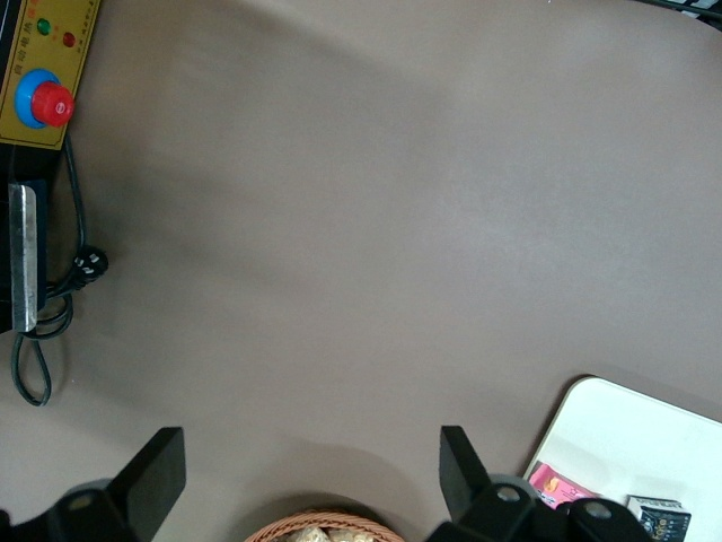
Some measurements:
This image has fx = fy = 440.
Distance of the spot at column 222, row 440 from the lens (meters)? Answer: Its depth is about 0.558 m.
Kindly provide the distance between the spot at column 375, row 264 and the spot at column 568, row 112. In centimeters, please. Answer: My estimate is 27.0 cm.
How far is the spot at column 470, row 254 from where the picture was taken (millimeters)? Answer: Its depth is about 506 mm.
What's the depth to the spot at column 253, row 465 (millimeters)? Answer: Depth: 563 mm.
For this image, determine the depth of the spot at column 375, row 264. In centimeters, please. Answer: Its depth is about 51.2 cm.
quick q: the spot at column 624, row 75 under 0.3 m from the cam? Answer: No.
